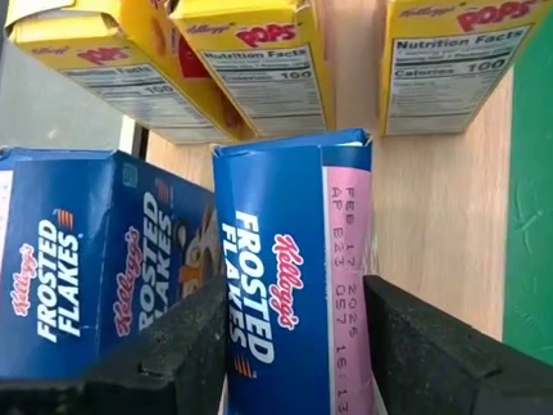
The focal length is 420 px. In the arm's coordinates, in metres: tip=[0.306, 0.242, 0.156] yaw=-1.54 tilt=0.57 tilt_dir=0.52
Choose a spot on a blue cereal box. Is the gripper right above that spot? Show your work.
Blue cereal box: at (103, 249)
Going straight down, the gripper lands at: (297, 292)
Error right in the image: about -0.051 m
Error up in the image: about 0.012 m
Image right, in the arm's axes = (cos(yaw), sin(yaw)) = (cos(-1.54), sin(-1.54)) = (0.031, -1.000)
Image up, in the arm's axes = (-sin(yaw), cos(yaw)) = (1.000, 0.031)
Move = error right * image right + error up * image up = -0.051 * (0.031, -1.000) + 0.012 * (1.000, 0.031) = (0.010, 0.051) m
Goal = tip + move = (0.306, 0.242) + (0.010, 0.051) = (0.316, 0.293) m
Distance to move = sqrt(0.010^2 + 0.051^2) = 0.052 m
Lined up (within 0.02 m)? 0.052 >= 0.02, so no
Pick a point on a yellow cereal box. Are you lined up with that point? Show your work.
Yellow cereal box: at (248, 23)
Going straight down, the gripper lands at: (297, 292)
Error right in the image: about -0.011 m
Error up in the image: about 0.074 m
Image right, in the arm's axes = (cos(yaw), sin(yaw)) = (cos(-1.54), sin(-1.54)) = (0.031, -1.000)
Image up, in the arm's axes = (-sin(yaw), cos(yaw)) = (1.000, 0.031)
Move = error right * image right + error up * image up = -0.011 * (0.031, -1.000) + 0.074 * (1.000, 0.031) = (0.074, 0.013) m
Goal = tip + move = (0.306, 0.242) + (0.074, 0.013) = (0.380, 0.255) m
Distance to move = sqrt(0.074^2 + 0.013^2) = 0.075 m
Lined up (within 0.02 m)? 0.075 >= 0.02, so no
